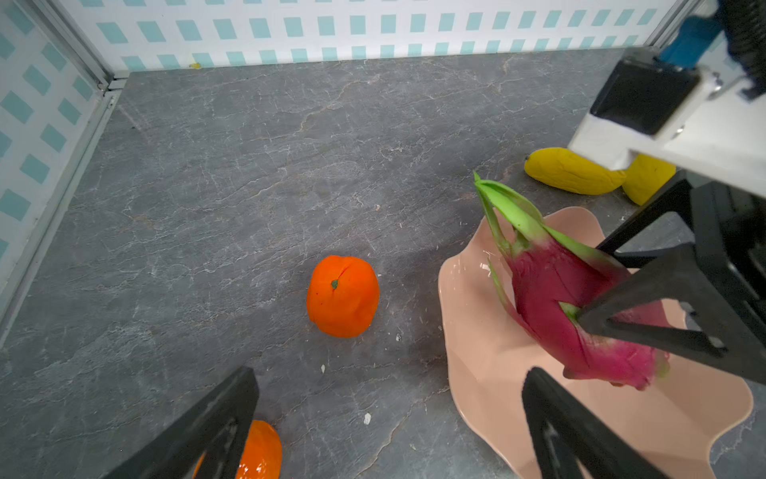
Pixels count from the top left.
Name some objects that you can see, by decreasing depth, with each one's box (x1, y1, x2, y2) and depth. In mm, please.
yellow mango: [525, 148, 626, 195], 366 mm
orange fruit: [307, 255, 380, 338], 233 mm
orange fruit: [194, 421, 282, 479], 203 mm

